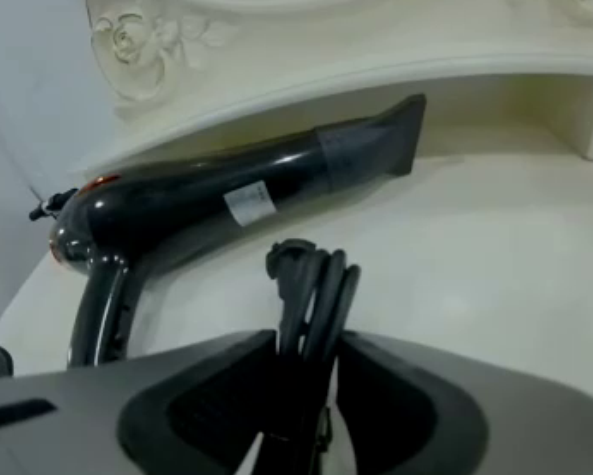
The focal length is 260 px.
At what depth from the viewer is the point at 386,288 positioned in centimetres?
14.4

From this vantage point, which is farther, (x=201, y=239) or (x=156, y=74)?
(x=156, y=74)

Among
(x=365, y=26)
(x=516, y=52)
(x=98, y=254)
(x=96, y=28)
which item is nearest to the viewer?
(x=516, y=52)

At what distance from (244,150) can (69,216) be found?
140mm

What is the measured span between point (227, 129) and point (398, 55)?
143mm

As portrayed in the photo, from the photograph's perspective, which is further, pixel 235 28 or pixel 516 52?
pixel 235 28

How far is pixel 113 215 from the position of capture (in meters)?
0.145

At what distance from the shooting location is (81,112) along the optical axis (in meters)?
0.357

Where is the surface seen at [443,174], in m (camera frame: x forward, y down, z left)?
(0.181, -0.048, -0.115)

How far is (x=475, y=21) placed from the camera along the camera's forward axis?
15.6 cm

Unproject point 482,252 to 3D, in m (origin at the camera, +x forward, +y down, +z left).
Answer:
(0.134, 0.012, -0.110)

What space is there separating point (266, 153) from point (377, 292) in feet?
0.346

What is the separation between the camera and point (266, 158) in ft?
0.492

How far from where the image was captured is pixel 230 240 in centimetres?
20.2

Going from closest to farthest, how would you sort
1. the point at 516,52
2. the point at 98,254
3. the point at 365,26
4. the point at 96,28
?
the point at 516,52 < the point at 98,254 < the point at 365,26 < the point at 96,28

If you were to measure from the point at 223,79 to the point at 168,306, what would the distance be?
0.806 feet

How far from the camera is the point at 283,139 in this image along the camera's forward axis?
0.506ft

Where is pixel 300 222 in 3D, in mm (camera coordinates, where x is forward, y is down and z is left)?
(194, -11, -3)

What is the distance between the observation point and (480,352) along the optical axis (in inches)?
4.18

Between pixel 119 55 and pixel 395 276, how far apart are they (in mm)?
388

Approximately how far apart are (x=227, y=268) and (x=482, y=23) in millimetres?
311

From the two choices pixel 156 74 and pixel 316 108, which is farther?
pixel 156 74

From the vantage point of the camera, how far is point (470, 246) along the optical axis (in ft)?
0.458
